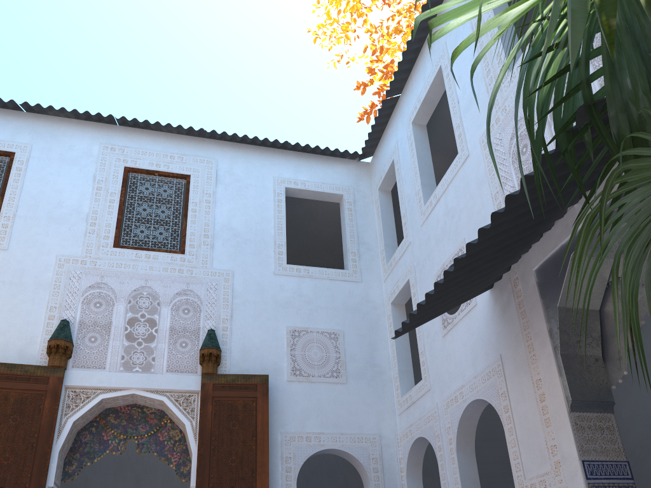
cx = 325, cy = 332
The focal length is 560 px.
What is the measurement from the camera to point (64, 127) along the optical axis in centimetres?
560

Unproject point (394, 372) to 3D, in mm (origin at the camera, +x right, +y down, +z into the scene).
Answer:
(650, 378, 5247)

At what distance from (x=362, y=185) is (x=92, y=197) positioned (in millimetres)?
2824

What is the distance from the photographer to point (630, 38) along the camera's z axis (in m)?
1.73

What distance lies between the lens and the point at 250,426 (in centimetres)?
464

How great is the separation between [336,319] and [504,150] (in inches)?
92.3

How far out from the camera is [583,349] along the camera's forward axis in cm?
299

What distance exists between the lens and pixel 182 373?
15.7 feet

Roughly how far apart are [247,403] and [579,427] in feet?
8.93

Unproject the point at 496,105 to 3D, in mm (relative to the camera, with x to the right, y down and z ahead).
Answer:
(1153, -1527, 3747)

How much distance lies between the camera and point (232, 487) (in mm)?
4405

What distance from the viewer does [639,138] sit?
1.78m

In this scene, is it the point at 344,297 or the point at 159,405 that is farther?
the point at 344,297

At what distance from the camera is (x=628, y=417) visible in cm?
668

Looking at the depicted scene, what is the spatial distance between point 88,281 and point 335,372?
7.74 ft

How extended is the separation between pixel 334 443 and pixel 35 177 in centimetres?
376

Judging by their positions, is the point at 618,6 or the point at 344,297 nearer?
the point at 618,6

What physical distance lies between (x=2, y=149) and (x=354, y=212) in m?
3.51

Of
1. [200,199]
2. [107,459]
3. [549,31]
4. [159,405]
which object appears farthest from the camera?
[107,459]

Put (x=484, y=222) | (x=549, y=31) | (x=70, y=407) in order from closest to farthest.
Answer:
(x=549, y=31), (x=484, y=222), (x=70, y=407)

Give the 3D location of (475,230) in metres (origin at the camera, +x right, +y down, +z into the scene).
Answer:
(1.06, -0.71, 3.93)

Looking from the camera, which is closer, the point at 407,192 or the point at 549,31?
the point at 549,31

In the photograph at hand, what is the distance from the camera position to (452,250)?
4.26 meters
